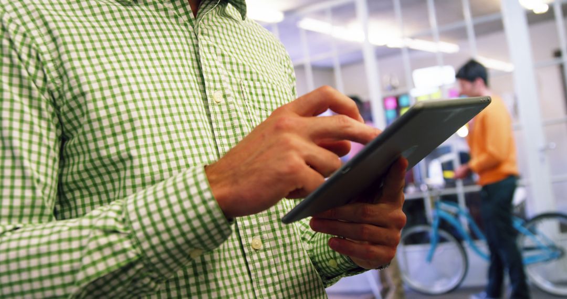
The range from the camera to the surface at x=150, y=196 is 5.5 feet.
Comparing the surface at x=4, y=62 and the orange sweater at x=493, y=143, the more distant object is the orange sweater at x=493, y=143.
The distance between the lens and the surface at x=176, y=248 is 5.5 feet.
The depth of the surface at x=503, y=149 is 14.6 feet.
